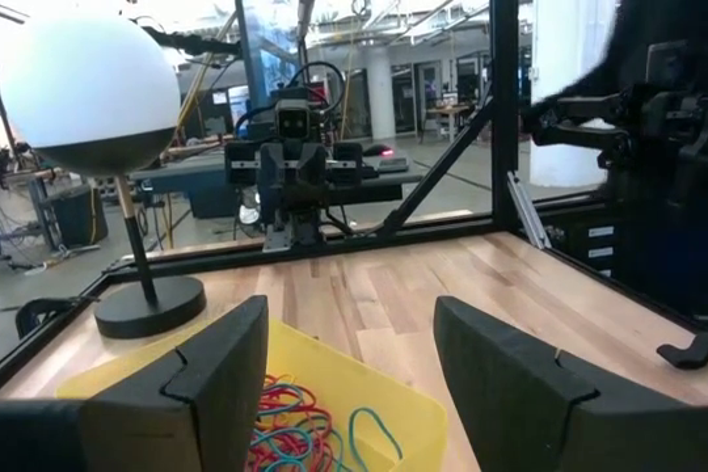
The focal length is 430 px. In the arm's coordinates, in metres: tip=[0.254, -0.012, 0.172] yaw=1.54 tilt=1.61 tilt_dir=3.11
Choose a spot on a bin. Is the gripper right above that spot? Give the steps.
Bin: at (417, 403)
Going straight down, the gripper lands: below the image
Error right in the image ≈ 0.038 m
Error up in the image ≈ 0.121 m
Image right, in the arm's axes = (cos(yaw), sin(yaw)) = (cos(1.54), sin(1.54)) = (0.031, 1.000)
Image up, in the arm's axes = (-sin(yaw), cos(yaw)) = (-1.000, 0.031)
Move = error right · image right + error up · image up = 0.038 · (0.031, 1.000) + 0.121 · (-1.000, 0.031) = (-0.120, 0.042) m
Goal = tip + move = (0.254, -0.012) + (-0.120, 0.042) = (0.134, 0.030) m
Distance to move = √((-0.120)² + 0.042²) = 0.127 m
Lined up (within 0.02 m)? 0.127 ≥ 0.02, so no
